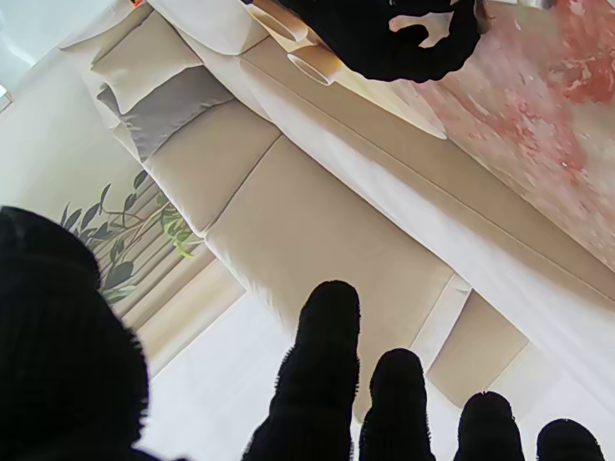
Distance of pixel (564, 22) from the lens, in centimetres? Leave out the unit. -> 26.1
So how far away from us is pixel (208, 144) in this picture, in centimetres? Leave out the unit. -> 84.3
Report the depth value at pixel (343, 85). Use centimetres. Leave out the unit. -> 80.3
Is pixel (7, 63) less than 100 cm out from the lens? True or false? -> false
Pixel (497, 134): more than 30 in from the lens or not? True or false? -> false
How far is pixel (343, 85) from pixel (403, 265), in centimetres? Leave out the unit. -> 36.3
